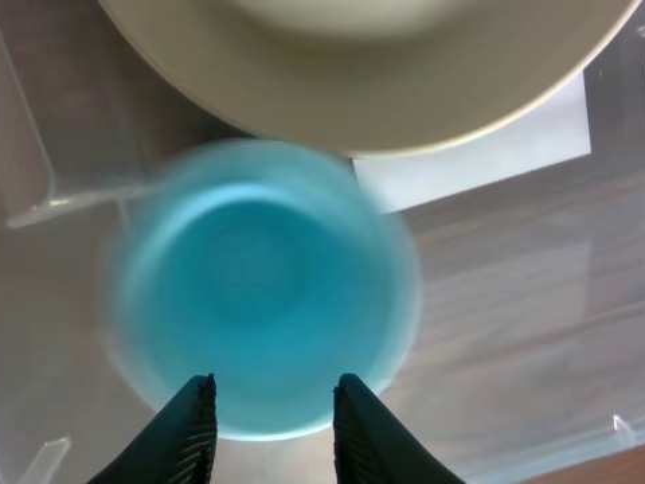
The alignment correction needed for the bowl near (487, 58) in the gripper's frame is 7.5 centimetres right and 6.4 centimetres up.
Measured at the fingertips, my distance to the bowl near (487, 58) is 13.2 centimetres.
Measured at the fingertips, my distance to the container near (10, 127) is 18.4 centimetres.
